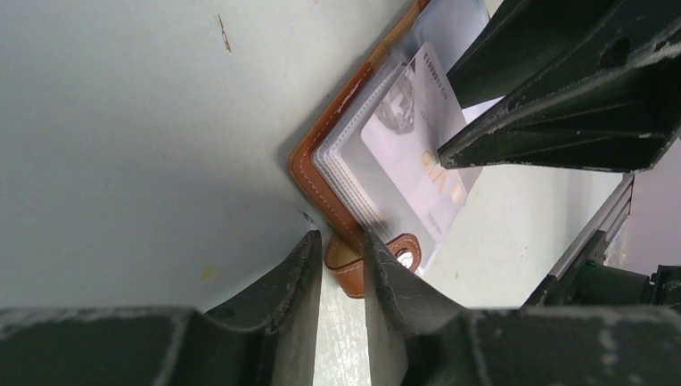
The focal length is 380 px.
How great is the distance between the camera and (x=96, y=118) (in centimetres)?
9.7

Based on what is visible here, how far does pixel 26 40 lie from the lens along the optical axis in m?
0.086

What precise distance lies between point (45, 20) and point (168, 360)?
0.094m

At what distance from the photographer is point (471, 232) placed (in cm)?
25.1

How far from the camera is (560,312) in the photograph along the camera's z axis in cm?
3.4

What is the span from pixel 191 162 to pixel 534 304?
1.158ft

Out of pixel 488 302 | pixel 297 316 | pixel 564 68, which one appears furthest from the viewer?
pixel 488 302

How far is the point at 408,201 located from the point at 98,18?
0.417 feet

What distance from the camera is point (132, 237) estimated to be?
0.350ft

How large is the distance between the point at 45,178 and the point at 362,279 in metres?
0.113

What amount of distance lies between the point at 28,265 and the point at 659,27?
169 millimetres

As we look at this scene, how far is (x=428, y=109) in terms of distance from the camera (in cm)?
17.1

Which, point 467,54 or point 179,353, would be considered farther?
point 467,54

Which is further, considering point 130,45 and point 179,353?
point 130,45

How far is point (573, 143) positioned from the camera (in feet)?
0.515

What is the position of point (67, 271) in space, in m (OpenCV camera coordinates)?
(-0.069, 0.020, 0.097)

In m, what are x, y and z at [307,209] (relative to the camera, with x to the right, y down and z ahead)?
(-0.013, 0.006, 0.149)

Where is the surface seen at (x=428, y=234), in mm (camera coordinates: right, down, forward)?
(42, 20, 185)

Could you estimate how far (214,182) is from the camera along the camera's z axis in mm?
121

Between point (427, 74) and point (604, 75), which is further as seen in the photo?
point (427, 74)

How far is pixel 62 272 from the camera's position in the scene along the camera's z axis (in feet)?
0.316

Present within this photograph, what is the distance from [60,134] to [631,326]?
11.3 cm

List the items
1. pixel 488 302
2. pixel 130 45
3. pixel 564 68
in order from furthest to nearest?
pixel 488 302 > pixel 564 68 > pixel 130 45
